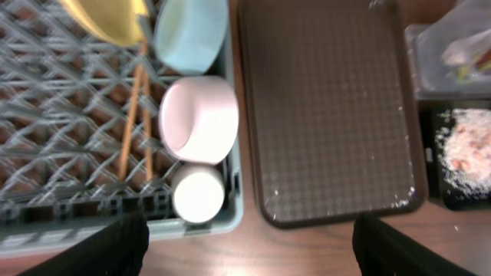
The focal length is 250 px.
[request] Left or right: which way must the jaws travel to line up with the yellow plate seen at (106, 16)?
[reply] left
[request] I need the approach-axis distance from the fingertips to the yellow plate seen at (106, 16).
[reply] ~26.7 cm
[request] Looking through the wrist camera, do I go up or down to face the yellow plate seen at (106, 16) head-on?
[reply] up
